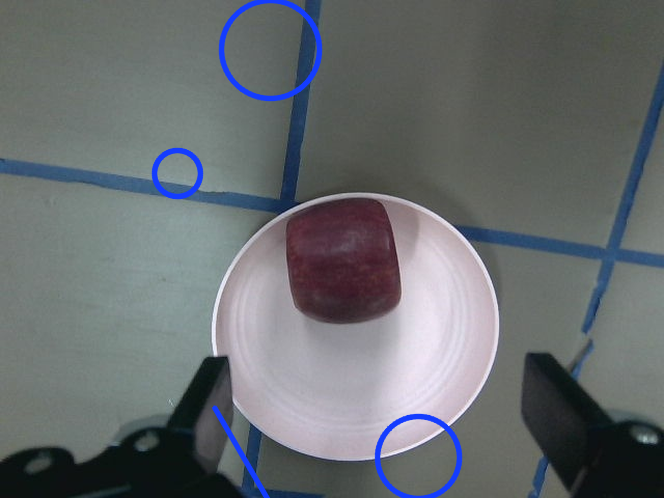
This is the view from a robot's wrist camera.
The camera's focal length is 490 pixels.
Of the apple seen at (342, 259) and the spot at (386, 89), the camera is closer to the apple seen at (342, 259).
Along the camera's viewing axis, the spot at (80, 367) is 14.1 inches out.
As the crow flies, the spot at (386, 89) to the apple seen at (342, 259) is 4.9 inches.
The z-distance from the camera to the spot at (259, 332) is 13.7 inches.
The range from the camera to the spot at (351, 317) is 11.0 inches.
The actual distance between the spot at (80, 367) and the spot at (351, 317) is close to 8.6 inches.
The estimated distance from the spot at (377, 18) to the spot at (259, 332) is 8.9 inches.
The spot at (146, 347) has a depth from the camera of 14.0 inches.
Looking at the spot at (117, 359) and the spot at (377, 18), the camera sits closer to the spot at (377, 18).
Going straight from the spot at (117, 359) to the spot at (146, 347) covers 0.9 inches.
